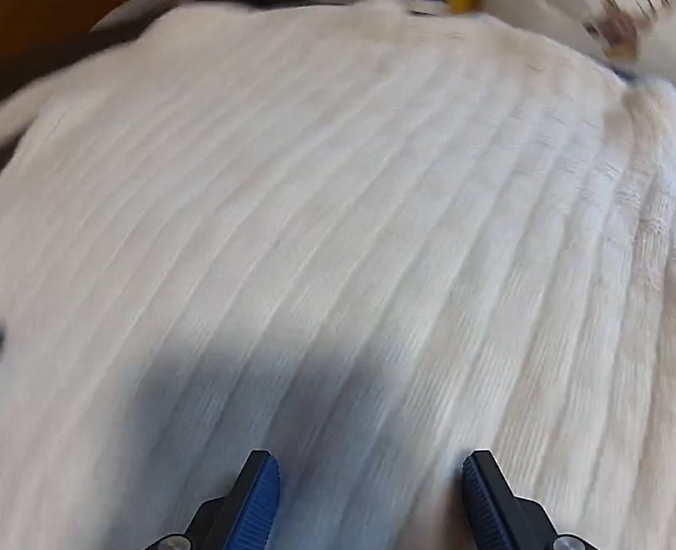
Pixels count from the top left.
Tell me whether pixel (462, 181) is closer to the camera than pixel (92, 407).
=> No.
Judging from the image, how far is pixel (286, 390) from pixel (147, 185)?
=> 142 mm.
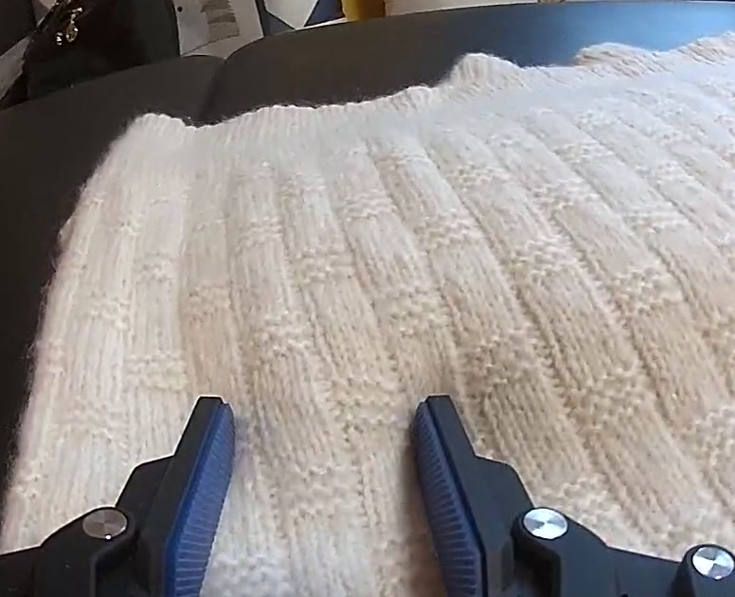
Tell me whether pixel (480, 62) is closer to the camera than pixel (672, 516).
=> No.
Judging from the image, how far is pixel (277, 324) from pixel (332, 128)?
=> 106 mm.
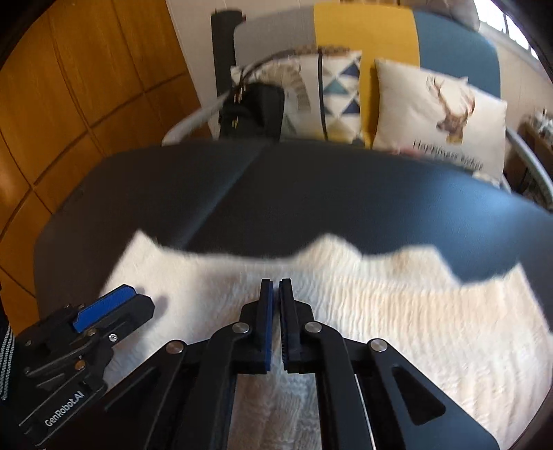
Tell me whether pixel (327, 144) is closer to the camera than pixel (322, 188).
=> No.
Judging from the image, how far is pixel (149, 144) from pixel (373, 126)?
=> 1121 mm.
